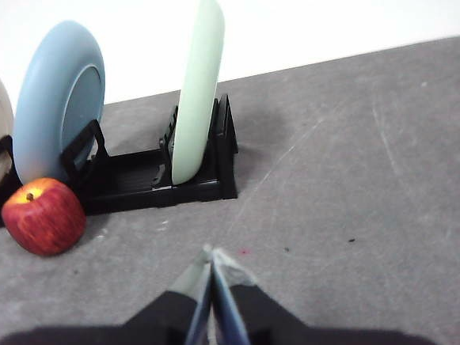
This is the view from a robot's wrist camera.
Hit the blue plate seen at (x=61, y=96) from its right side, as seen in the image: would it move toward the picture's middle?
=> No
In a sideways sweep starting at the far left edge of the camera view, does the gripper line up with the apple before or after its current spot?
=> Before
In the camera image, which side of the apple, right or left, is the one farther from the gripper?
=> Left
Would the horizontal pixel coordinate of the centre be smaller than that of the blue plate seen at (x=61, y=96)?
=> No
